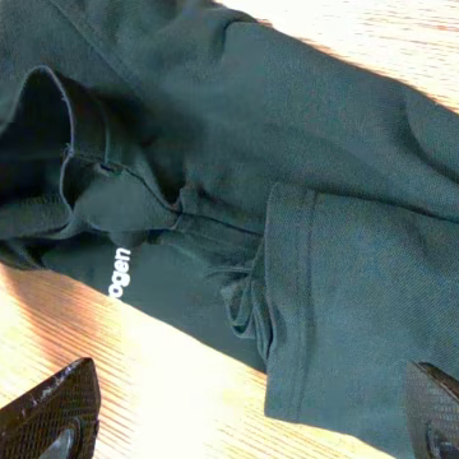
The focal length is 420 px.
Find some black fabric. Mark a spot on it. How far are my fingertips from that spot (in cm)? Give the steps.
Where the fingertips would meet: pixel (259, 380), depth ≈ 9.5 cm
Black fabric: pixel (358, 240), depth ≈ 18.8 cm
Ahead = object depth - fingertip depth = 18.8 - 9.5 = 9.3 cm
Right of the fingertips ≈ 4.5 cm
Down from the fingertips ≈ -2.9 cm
Total distance = √(ahead² + right² + down²) = √(9.3² + 4.5² + (-2.9)²) = 10.7 cm
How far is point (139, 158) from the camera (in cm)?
21.6
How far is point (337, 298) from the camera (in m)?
0.19
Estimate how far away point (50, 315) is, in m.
0.33
